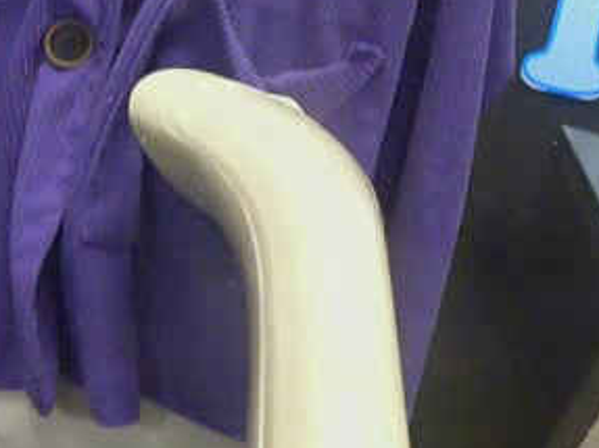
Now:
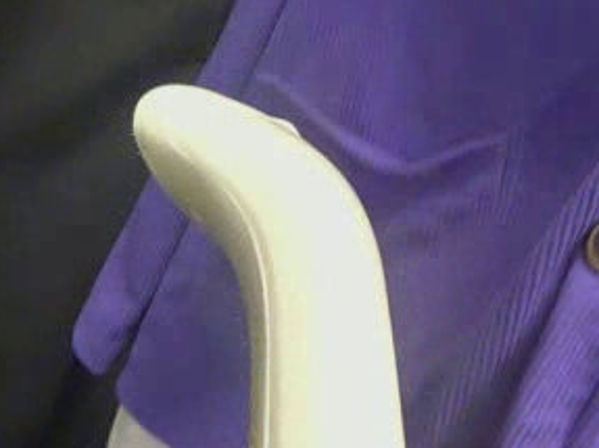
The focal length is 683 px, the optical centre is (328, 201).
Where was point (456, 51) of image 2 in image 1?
out of view
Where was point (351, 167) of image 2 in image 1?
out of view
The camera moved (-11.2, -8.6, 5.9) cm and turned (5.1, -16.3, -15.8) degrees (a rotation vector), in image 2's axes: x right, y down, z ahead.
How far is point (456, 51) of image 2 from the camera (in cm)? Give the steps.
Same point in image 1: out of view, so can't triangulate
Estimated depth ~ 27.4 cm
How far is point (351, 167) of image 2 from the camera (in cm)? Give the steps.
Same point in image 1: out of view, so can't triangulate
Estimated depth ~ 29.6 cm
